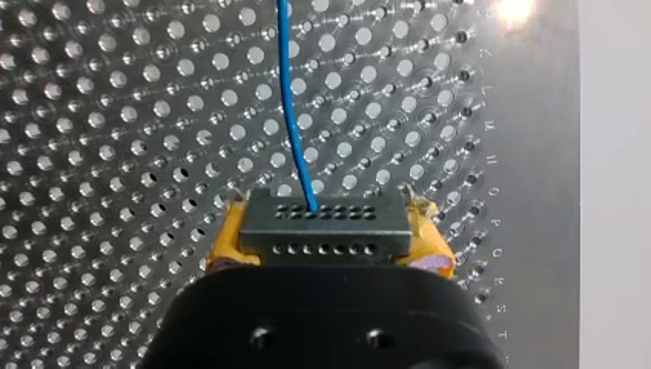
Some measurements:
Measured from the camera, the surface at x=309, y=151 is 11 in away.
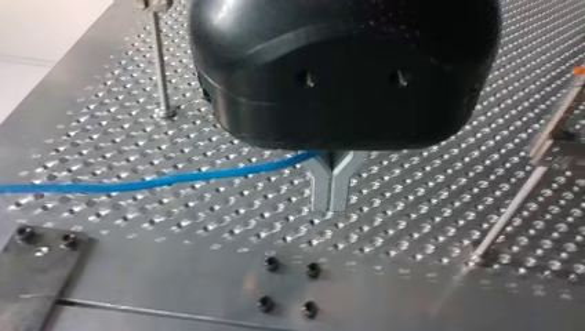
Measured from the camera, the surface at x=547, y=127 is 9 in away.
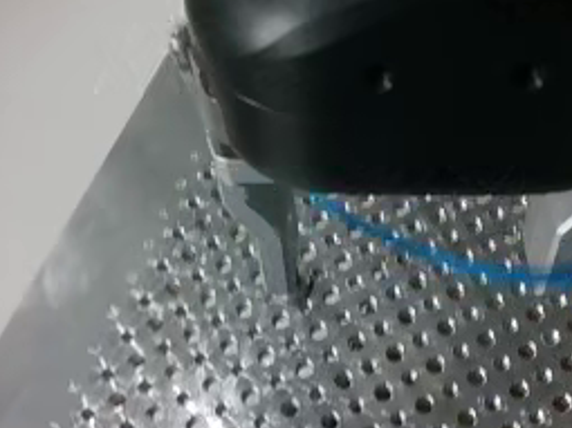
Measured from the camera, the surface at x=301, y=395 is 13 in away.
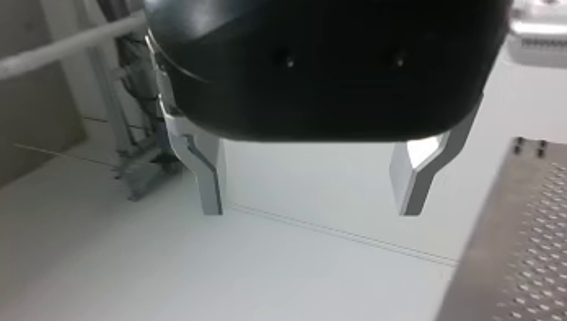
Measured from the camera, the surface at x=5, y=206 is 85 in away.
